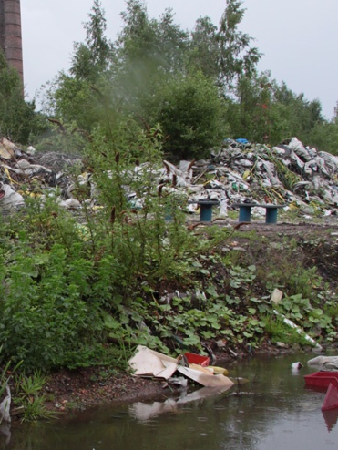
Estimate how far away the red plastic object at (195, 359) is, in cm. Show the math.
Endpoints: (183, 356), (210, 361)
Actual span ≈ 25.0 cm
Apparent span = √((210 - 183)² + (361 - 356)²) = 27 px
Focal length ≈ 590 px
Distance = focal length · actual span / apparent span = 590 · 25.0 / 27 = 546.3 cm
